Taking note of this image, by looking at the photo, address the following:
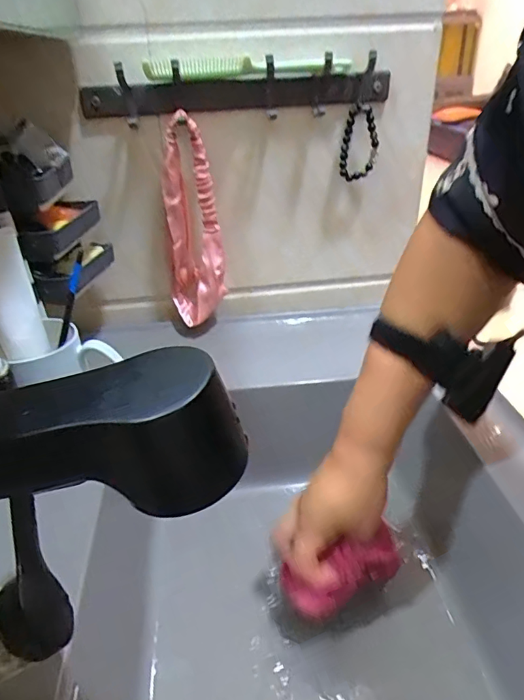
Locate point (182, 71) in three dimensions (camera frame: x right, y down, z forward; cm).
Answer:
(-7.8, -27.4, 48.0)

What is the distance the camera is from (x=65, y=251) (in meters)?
0.477

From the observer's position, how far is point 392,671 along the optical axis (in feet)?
1.307

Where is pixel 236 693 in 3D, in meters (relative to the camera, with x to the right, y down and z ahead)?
(-0.021, 0.280, 0.398)

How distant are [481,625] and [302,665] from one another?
0.151 m

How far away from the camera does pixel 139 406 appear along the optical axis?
149 mm

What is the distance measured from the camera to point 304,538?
403 mm

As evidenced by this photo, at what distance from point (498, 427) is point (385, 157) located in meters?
0.331

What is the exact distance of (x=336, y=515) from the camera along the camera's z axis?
0.392m

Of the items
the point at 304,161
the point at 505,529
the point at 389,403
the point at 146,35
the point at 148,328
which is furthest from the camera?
the point at 148,328

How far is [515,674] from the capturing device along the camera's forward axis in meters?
0.371

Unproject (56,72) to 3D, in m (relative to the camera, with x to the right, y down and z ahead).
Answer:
(-0.200, -0.270, 0.476)

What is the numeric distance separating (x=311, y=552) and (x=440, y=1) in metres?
0.553

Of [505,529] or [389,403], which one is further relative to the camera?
[505,529]

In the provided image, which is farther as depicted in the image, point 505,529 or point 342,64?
point 342,64

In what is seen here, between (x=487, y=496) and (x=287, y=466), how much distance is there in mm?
210

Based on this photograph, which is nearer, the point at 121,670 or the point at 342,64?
the point at 121,670

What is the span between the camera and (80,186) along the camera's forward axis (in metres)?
0.516

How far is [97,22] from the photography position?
1.619 ft

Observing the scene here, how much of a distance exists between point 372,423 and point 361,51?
391 millimetres

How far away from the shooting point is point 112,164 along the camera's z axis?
1.679 ft

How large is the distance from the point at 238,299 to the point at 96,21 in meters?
0.339

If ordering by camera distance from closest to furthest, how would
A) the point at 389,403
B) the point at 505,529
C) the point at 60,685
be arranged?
the point at 60,685, the point at 389,403, the point at 505,529
